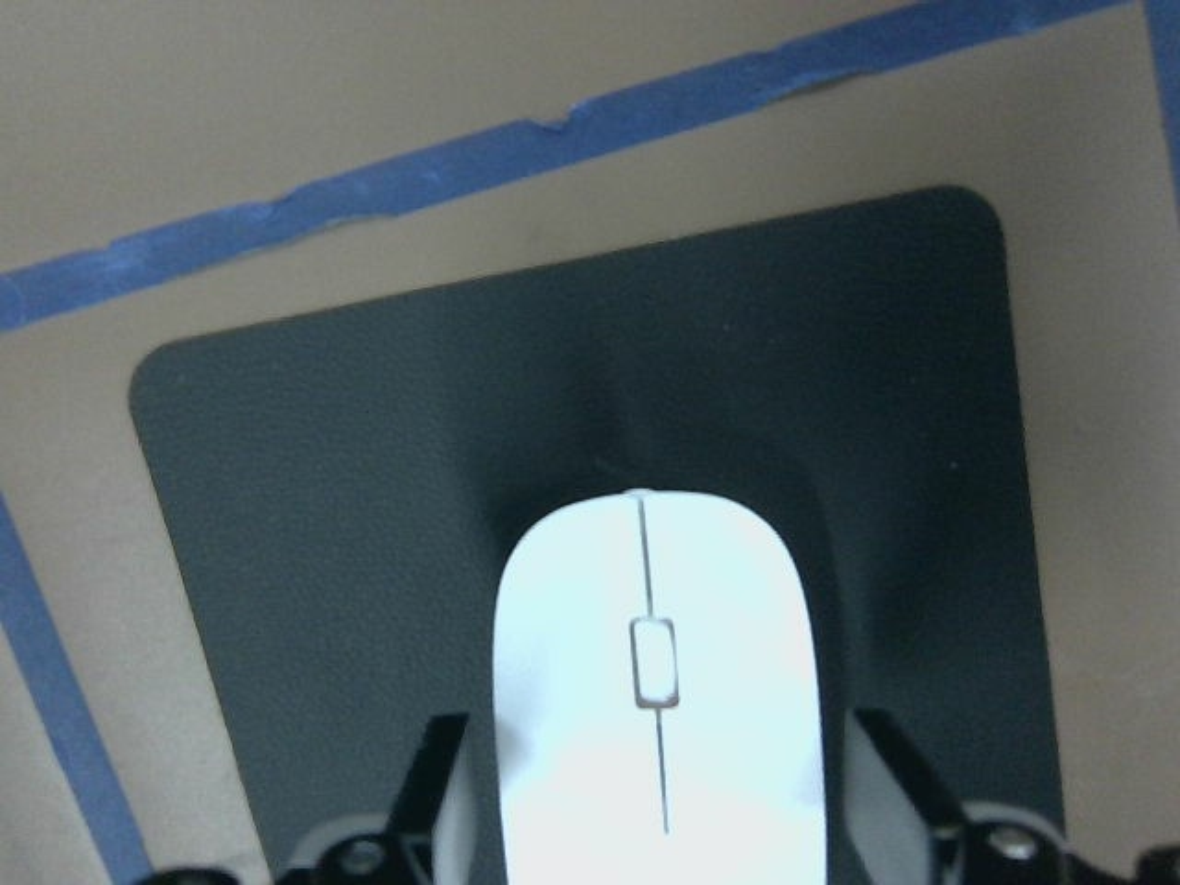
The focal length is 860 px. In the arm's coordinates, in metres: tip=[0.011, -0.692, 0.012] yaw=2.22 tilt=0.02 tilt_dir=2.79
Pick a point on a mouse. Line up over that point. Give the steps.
Mouse: at (655, 719)
Spot straight below the gripper: (656, 751)
Error right in the image ≈ 0.000 m
Error up in the image ≈ 0.009 m
Image right, in the arm's axes = (cos(yaw), sin(yaw)) = (cos(2.22), sin(2.22)) = (-0.605, 0.797)
Image up, in the arm's axes = (-sin(yaw), cos(yaw)) = (-0.797, -0.605)
Move = error right × image right + error up × image up = 0.000 × (-0.605, 0.797) + 0.009 × (-0.797, -0.605) = (-0.007, -0.005) m
Target = tip + move = (0.011, -0.692) + (-0.007, -0.005) = (0.004, -0.697) m
Length of the move = √((-0.007)² + (-0.005)²) = 0.009 m
Lined up already (within 0.02 m)? 0.009 < 0.02, so yes
